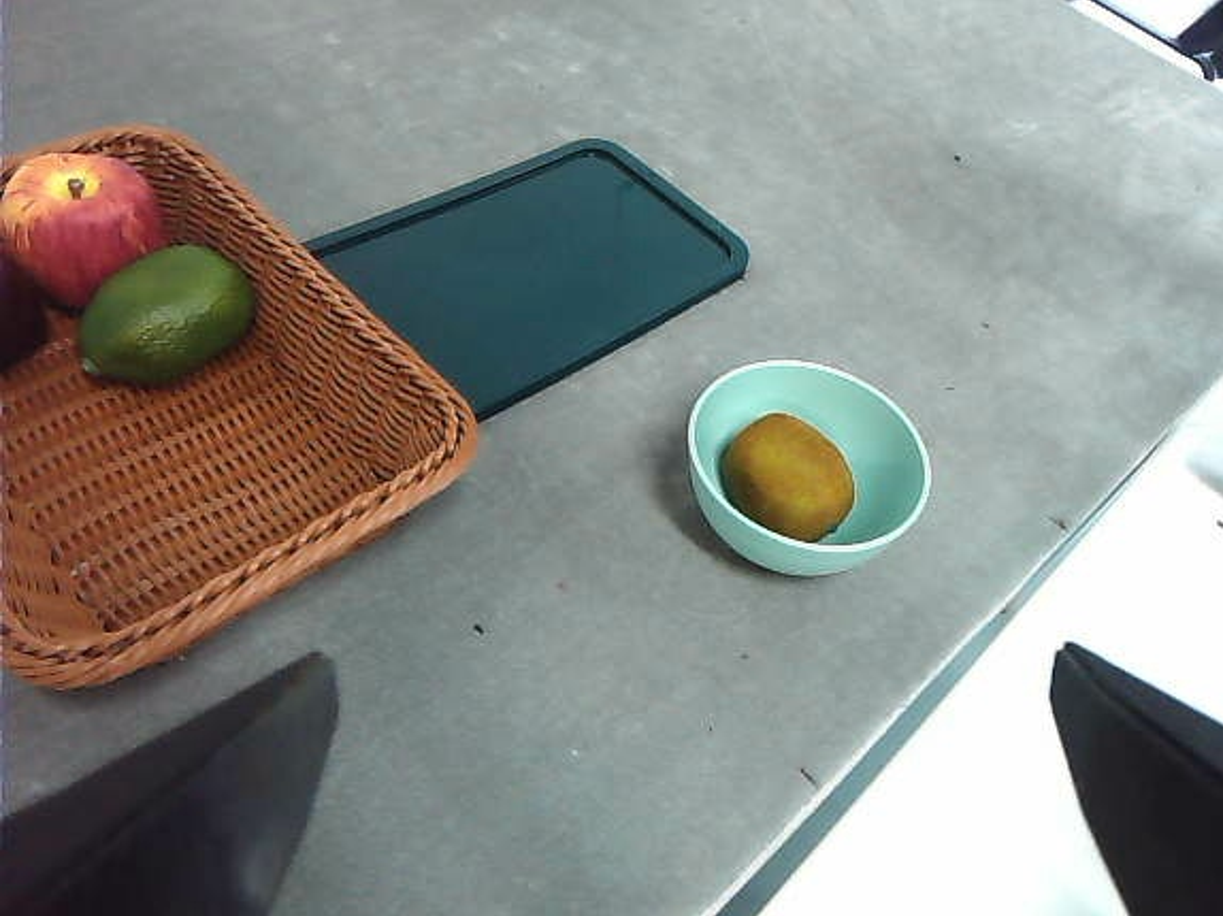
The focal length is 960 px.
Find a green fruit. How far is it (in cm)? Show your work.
Pixel: (177, 307)
Opposite edges: (135, 262), (190, 372)
Size in the image = √((190 - 135)² + (372 - 262)²) = 123 px
Real size ≈ 5.5 cm
Distance from the camera = focal length · real size / size in the image = 960 · 5.5 / 123 = 42.9 cm
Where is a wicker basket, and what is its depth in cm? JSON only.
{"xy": [162, 505], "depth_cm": 43.0}
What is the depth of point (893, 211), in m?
0.707
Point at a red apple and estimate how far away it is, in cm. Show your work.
Pixel: (77, 211)
Opposite edges: (17, 261), (137, 172)
Size in the image = √((137 - 17)² + (261 - 172)²) = 149 px
Real size ≈ 6.7 cm
Distance from the camera = focal length · real size / size in the image = 960 · 6.7 / 149 = 43.2 cm
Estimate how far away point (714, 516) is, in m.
0.462
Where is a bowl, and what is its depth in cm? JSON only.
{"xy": [878, 439], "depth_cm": 50.5}
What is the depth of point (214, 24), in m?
0.697
